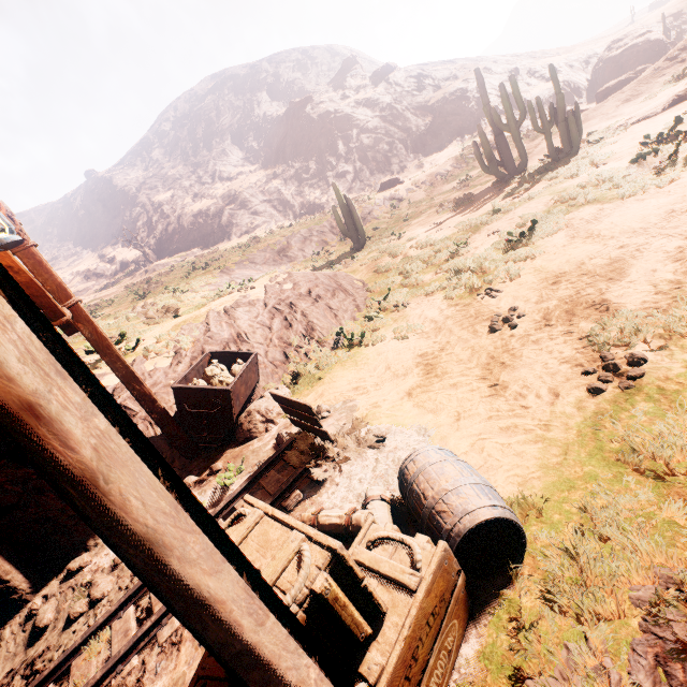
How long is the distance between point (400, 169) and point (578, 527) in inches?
1886

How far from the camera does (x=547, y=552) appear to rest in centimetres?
249

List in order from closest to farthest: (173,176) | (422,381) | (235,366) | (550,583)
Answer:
(550,583) < (422,381) < (235,366) < (173,176)

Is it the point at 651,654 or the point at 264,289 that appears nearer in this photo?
the point at 651,654

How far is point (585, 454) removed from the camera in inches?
123

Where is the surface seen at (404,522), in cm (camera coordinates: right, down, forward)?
(57, 167, 321)

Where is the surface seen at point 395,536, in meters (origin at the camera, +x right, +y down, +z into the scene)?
(0.36, 1.34, 2.39)

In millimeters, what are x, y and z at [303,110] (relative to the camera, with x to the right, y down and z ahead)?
(-6859, -39783, 58531)

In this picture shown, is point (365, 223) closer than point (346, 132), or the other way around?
point (365, 223)

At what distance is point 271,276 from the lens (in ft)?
37.1

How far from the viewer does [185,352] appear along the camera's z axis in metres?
7.98

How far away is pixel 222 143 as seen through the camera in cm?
7000

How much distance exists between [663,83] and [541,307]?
24.3 meters

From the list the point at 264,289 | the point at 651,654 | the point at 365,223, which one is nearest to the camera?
the point at 651,654

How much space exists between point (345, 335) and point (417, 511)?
6197 mm

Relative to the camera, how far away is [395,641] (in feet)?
6.10

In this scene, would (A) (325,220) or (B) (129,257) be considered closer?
(A) (325,220)

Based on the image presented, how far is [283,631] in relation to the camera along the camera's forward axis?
4.05 feet

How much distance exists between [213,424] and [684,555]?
5876mm

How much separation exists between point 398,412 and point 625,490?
2665 millimetres

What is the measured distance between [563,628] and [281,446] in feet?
11.7

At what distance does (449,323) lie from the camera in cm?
709

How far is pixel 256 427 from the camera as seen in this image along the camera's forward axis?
6.02 metres
